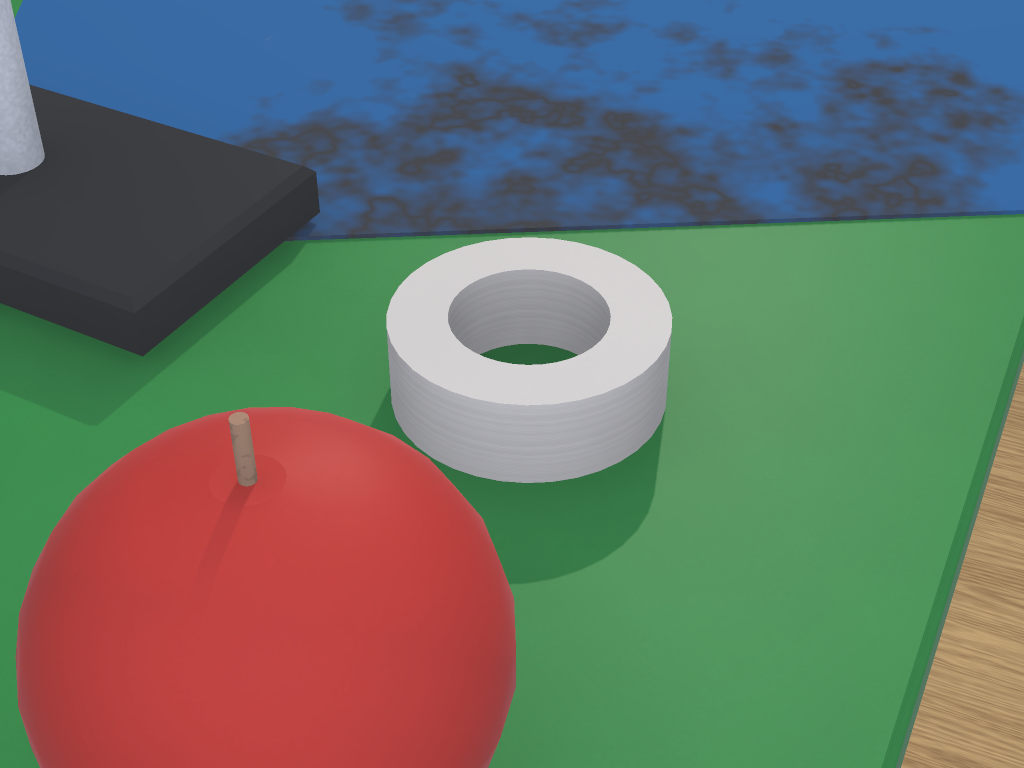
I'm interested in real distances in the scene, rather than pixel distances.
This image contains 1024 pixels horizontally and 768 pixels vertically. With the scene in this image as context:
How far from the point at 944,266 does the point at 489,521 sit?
0.132 m

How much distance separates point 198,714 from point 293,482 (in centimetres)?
3.1

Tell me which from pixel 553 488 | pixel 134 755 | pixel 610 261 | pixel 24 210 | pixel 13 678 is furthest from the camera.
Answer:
pixel 24 210

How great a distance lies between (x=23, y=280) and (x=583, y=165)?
0.454 feet

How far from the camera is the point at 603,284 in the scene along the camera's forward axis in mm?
305

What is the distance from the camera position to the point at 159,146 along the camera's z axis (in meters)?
0.355

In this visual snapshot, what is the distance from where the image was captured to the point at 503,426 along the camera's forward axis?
0.278 m

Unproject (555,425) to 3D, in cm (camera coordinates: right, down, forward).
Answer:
(0.8, 0.8, 27.8)

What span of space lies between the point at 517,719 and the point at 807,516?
7.1 centimetres

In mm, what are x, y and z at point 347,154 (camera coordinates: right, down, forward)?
(-42, -58, 382)

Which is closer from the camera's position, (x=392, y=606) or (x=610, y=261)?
(x=392, y=606)

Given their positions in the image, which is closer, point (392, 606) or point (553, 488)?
point (392, 606)

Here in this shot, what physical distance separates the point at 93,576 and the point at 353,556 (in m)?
0.032

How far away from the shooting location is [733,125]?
15.48 inches

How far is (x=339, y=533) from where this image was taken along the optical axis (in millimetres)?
188

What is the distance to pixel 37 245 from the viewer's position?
0.322 meters

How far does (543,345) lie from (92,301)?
94 mm

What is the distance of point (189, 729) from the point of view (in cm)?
17.9

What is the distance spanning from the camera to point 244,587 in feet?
0.597

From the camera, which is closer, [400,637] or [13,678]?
[400,637]

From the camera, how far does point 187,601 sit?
0.182m

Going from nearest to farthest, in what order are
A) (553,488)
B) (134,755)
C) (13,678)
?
1. (134,755)
2. (13,678)
3. (553,488)

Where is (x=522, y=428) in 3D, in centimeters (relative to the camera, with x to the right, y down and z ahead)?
(0.2, 0.8, 27.8)
